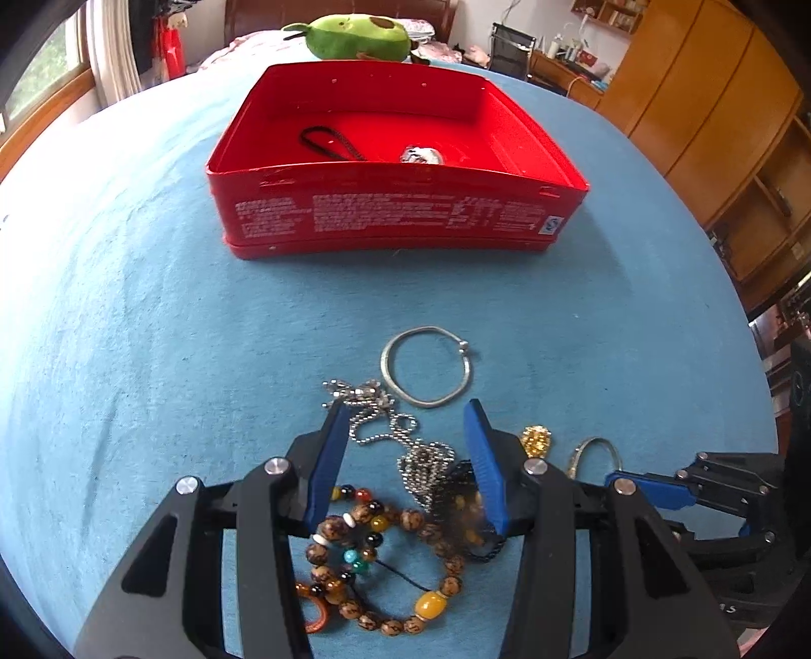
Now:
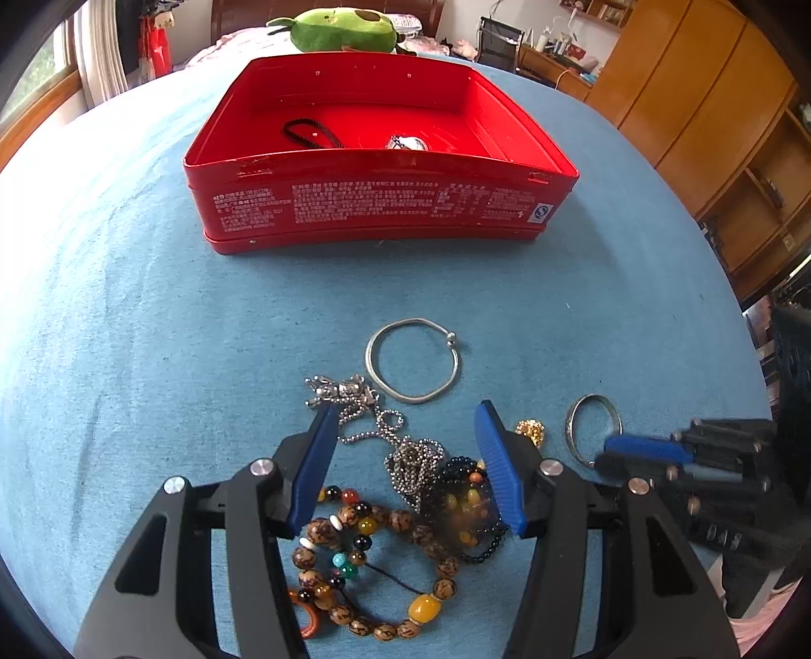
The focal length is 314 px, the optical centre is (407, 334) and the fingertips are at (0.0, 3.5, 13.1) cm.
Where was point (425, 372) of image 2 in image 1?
[437, 378]
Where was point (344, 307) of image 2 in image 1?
[360, 314]
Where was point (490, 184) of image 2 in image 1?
[503, 197]
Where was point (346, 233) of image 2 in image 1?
[364, 242]
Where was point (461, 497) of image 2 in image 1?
[469, 498]
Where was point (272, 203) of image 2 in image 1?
[293, 211]
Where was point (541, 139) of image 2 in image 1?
[552, 151]
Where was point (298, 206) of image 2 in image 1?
[318, 215]
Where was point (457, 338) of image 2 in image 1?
[469, 346]
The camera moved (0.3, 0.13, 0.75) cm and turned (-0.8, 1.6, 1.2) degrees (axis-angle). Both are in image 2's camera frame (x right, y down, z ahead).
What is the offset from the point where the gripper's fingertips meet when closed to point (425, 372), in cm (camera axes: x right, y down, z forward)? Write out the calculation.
Match in image 1: (437, 378)
Lens distortion: small
Without the rotation = (437, 378) rotated by (0.8, -1.6, -1.2) degrees = (429, 373)
Shift in x = 429 − 425 = 4 px, too small to triangulate
Depth by eye ≈ 16.3 cm
Right of the camera = (x − centre x) × depth ÷ focal length = (425 − 407) × 16.3 ÷ 314 = 0.9 cm
Down from the camera = (y − centre y) × depth ÷ focal length = (372 − 334) × 16.3 ÷ 314 = 2.0 cm
From the fingertips = (right, down, depth) − fingertips = (0.9, 2.0, 16.3) − (0.0, 3.5, 13.1) = (0.9, -1.5, 3.2) cm
Would closing now pinch that exact spot? no
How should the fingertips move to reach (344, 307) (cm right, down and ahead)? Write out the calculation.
Match in image 1: (360, 314)
Lens distortion: small
Without the rotation = (360, 314) rotated by (0.8, -1.6, -1.2) degrees = (350, 311)
Shift in x = 350 − 344 = 6 px, too small to triangulate
Depth by eye ≈ 16.9 cm
Right of the camera = (x − centre x) × depth ÷ focal length = (344 − 407) × 16.9 ÷ 314 = -3.4 cm
Down from the camera = (y − centre y) × depth ÷ focal length = (307 − 334) × 16.9 ÷ 314 = -1.5 cm
From the fingertips = (right, down, depth) − fingertips = (-3.4, -1.5, 16.9) − (0.0, 3.5, 13.1) = (-3.4, -5.0, 3.8) cm
Would closing now pinch that exact spot? no
